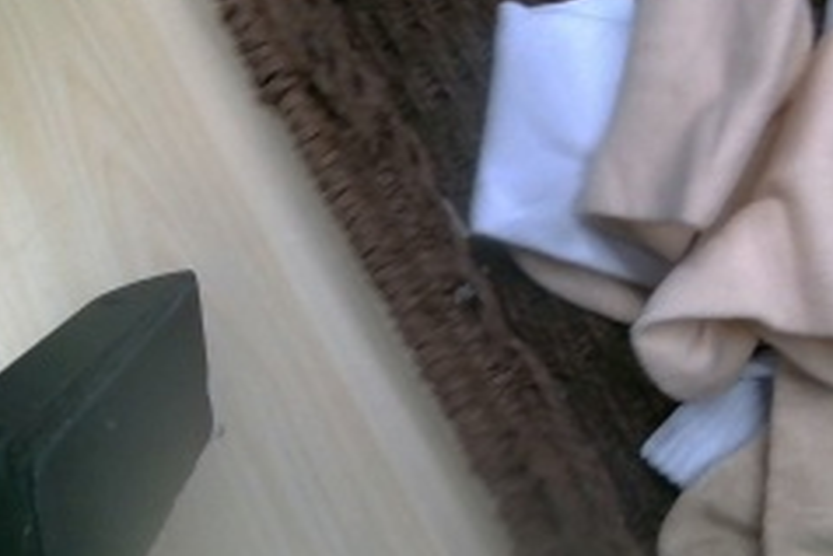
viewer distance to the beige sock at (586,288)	23.1 centimetres.
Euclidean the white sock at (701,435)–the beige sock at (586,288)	5.3 centimetres.
